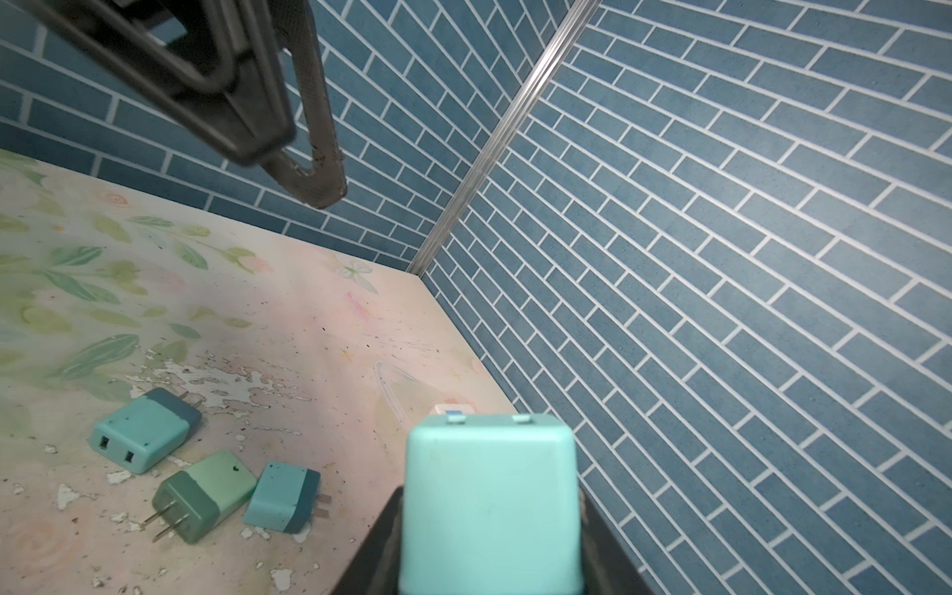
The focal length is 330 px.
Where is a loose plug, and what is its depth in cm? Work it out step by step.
Position in the image: (145, 435)
Endpoints: (128, 403), (165, 457)
Apparent size = sqrt((165 - 128)^2 + (457 - 403)^2) = 65 px
Actual size ≈ 4.5 cm
Distance from the camera = focal length * actual size / apparent size = 330 * 4.5 / 65 = 22.8 cm
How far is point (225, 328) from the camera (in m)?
0.383
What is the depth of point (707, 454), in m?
0.527
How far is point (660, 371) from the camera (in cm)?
57.7
